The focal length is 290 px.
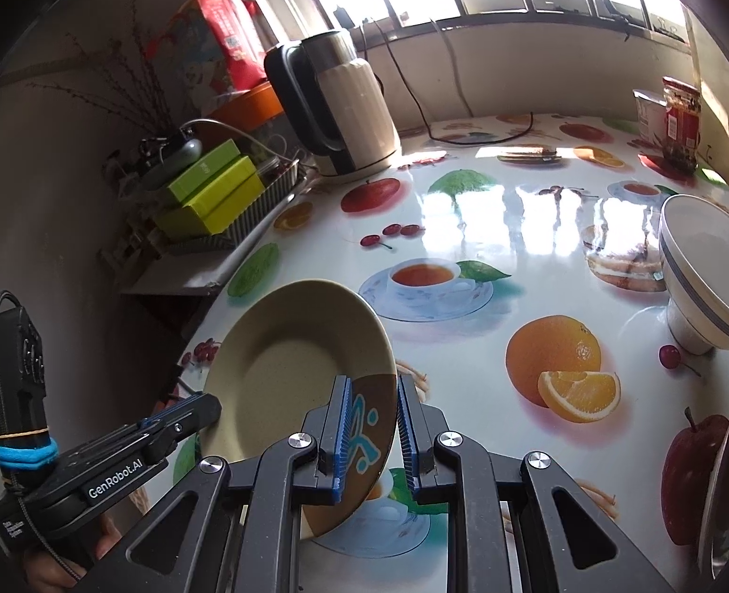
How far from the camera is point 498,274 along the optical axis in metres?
0.206

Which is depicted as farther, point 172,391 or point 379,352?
point 172,391

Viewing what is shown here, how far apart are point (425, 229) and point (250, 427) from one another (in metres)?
0.228

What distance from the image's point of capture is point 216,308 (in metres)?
0.330

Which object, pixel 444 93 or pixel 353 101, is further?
pixel 444 93

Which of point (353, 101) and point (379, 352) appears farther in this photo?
point (353, 101)

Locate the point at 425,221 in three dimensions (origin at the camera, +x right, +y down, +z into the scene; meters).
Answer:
(0.061, -0.076, 0.284)

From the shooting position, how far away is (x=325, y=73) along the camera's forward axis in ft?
0.995

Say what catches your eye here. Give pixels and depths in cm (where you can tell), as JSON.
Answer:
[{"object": "fruit-print table", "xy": [465, 232], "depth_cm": 25.1}, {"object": "red jar", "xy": [682, 114]}, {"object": "electric kettle", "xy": [342, 114], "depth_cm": 34.6}]

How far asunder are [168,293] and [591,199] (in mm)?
677

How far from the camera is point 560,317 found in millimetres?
162

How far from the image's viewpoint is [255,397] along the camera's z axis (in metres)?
0.154

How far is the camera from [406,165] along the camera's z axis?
0.397 metres

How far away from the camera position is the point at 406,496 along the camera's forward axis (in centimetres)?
13.0

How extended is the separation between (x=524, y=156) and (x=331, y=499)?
41.1cm

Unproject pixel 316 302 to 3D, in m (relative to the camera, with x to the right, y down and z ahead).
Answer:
(-0.026, 0.003, 0.155)

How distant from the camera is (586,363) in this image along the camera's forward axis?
135 millimetres

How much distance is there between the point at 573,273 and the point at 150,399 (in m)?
1.208
